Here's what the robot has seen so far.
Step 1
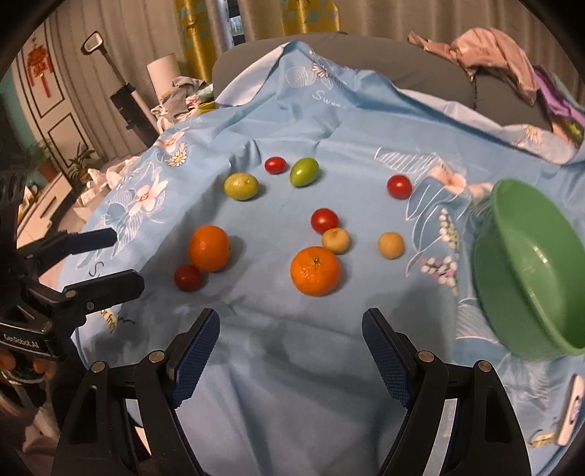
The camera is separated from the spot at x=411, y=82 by 36.8 centimetres.
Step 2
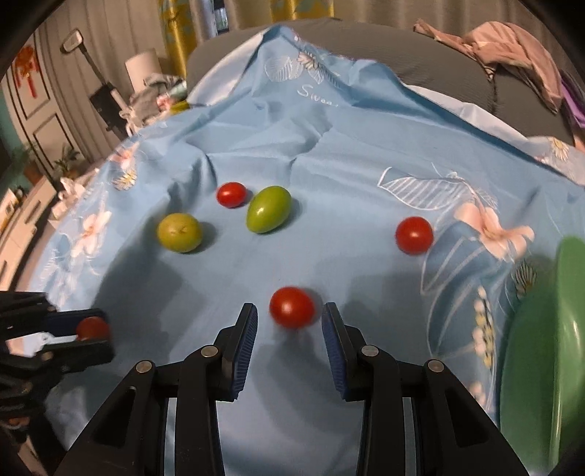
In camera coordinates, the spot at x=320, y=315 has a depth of 14.9 centimetres.
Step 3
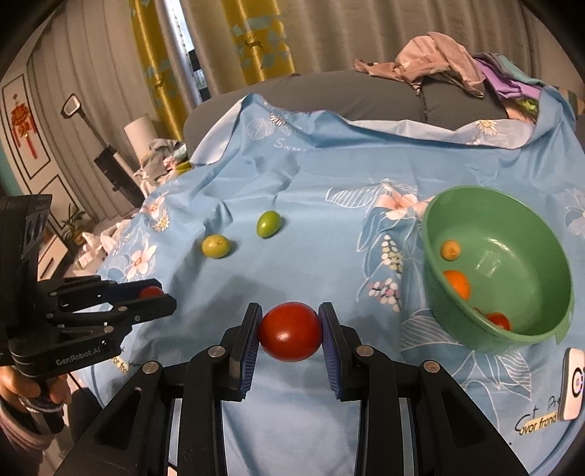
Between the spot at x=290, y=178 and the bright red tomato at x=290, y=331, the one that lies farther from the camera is the spot at x=290, y=178.
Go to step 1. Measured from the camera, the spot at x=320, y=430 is 12.4 centimetres away.
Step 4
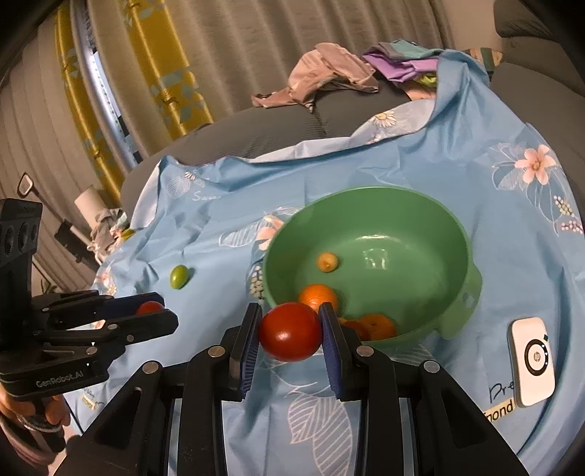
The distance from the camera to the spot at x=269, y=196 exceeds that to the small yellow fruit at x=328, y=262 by 23.0 centimetres.
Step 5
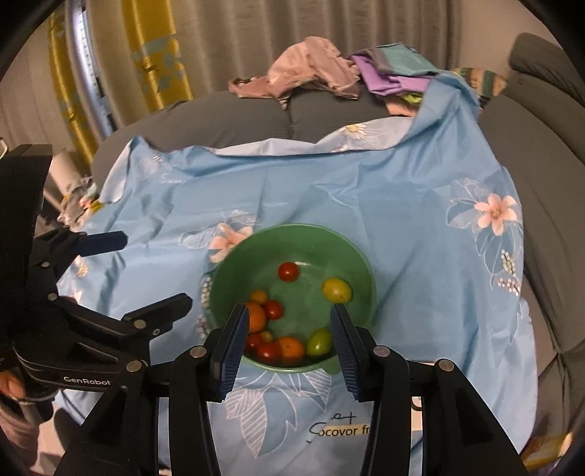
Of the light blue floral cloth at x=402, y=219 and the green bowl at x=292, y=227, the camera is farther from the light blue floral cloth.
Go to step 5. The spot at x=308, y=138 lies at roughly 55.2 centimetres from the camera.
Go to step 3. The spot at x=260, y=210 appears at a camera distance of 37.7 centimetres.
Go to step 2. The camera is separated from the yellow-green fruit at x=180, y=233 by 17.1 centimetres.
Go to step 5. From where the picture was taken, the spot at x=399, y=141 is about 44.9 centimetres away.
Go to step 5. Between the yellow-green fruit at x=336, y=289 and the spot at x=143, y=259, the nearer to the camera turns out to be the yellow-green fruit at x=336, y=289.
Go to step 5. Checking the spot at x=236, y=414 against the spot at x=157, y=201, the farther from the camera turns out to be the spot at x=157, y=201.
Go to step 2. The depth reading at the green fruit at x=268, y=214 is 17.8 centimetres.
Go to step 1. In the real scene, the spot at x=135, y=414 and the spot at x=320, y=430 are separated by 16.4 centimetres, point to point.
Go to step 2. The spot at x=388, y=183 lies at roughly 18.2 centimetres from the camera.
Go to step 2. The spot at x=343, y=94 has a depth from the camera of 35.8 centimetres.
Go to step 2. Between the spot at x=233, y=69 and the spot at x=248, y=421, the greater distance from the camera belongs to the spot at x=233, y=69.
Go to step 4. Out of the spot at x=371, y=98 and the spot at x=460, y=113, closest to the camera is the spot at x=460, y=113.
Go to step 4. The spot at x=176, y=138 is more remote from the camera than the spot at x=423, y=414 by 89.0 centimetres.
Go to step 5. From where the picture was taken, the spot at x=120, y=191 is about 60.6 centimetres away.
